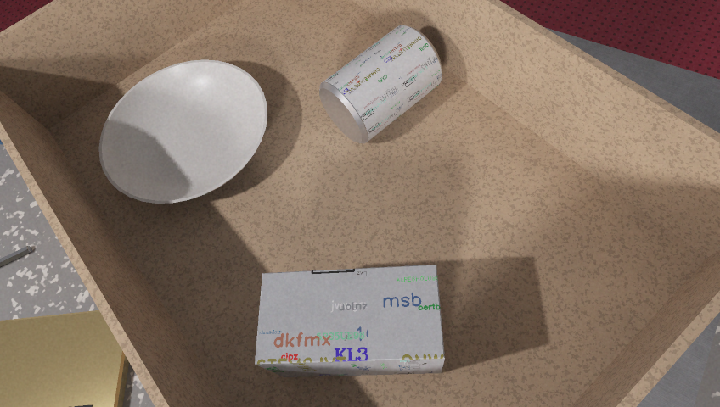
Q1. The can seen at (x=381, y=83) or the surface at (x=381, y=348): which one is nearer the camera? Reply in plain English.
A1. Should be the surface at (x=381, y=348).

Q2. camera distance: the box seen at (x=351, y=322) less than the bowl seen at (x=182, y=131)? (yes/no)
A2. Yes

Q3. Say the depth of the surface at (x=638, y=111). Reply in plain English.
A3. 36.3 cm.

